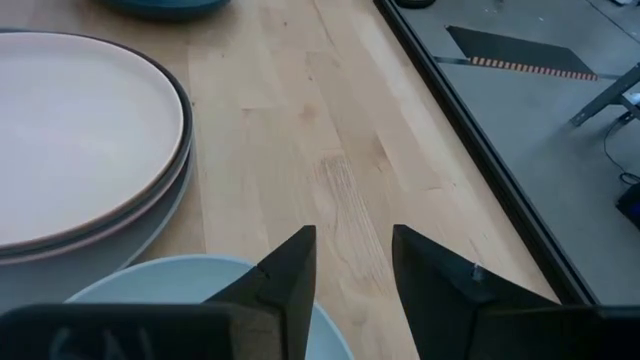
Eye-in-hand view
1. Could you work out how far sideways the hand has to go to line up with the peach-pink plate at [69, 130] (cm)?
Left by 19.4 cm
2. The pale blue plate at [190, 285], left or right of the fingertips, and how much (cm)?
Left by 9.3 cm
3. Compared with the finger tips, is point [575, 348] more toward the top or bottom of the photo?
Bottom
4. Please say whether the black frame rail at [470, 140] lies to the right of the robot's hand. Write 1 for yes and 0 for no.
1
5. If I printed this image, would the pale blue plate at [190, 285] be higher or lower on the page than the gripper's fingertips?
Lower
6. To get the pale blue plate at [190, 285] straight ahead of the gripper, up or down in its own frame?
Down
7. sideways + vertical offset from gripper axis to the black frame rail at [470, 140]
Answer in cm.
Right by 16.3 cm, down by 3.2 cm
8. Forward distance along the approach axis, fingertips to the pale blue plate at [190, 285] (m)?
0.071 m
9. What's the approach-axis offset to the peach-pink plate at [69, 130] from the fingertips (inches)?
5.3 in
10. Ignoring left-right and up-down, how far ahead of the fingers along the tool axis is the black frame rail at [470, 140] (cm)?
27.4 cm
